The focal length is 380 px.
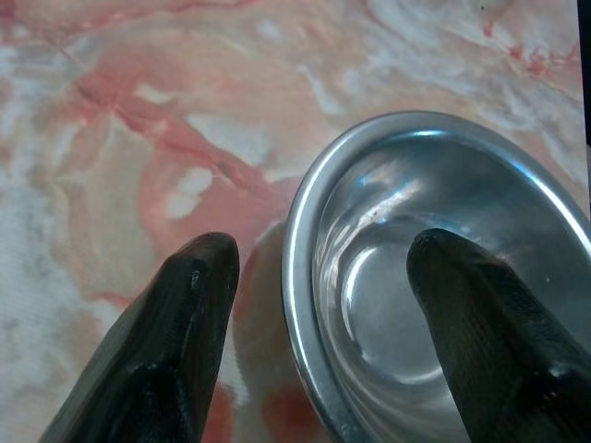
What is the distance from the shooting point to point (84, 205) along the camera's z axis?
0.133 meters

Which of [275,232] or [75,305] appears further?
[275,232]

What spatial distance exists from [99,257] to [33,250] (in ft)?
0.066

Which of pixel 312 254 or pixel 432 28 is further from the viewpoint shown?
pixel 432 28

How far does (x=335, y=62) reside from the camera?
0.201 metres

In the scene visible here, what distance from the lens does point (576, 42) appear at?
0.973 ft

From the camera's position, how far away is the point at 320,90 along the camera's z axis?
0.191m

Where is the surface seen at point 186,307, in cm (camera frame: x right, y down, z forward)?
(-2.0, 1.5, 6.5)

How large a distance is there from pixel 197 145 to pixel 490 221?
0.126m

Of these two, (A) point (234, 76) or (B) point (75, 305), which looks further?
(A) point (234, 76)

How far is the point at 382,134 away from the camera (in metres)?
0.126

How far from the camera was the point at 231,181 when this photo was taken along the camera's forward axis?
15.5 centimetres

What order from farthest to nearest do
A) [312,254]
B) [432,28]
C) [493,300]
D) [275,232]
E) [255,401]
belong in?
[432,28] → [275,232] → [255,401] → [312,254] → [493,300]

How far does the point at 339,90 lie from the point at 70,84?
0.402 feet

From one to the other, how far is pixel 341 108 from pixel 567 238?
0.114 meters

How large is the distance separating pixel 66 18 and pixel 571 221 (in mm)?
226

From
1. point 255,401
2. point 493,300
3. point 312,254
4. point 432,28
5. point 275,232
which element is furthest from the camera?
point 432,28

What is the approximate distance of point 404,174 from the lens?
0.478ft

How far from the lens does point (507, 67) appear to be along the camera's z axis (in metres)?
0.253

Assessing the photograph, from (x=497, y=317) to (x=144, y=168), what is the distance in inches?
5.14

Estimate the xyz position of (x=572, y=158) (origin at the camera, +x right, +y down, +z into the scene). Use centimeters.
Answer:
(16.8, -3.9, 23.0)

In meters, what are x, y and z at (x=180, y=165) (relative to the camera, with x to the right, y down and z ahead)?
(-0.048, -0.022, 0.152)

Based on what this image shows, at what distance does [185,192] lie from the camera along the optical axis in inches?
5.80
